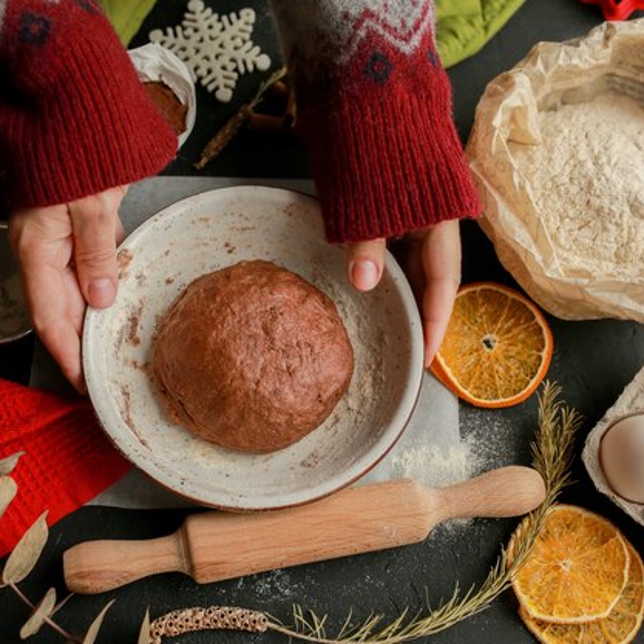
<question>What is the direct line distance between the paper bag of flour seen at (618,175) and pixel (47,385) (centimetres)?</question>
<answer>38.4 cm or so.</answer>
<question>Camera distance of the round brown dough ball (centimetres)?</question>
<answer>That's 81.3 cm.</answer>
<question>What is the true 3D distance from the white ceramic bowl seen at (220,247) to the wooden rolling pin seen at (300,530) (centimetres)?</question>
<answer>Straight line: 18.5 cm.</answer>
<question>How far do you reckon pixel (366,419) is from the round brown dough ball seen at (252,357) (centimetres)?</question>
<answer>About 8.4 cm, straight-line.</answer>
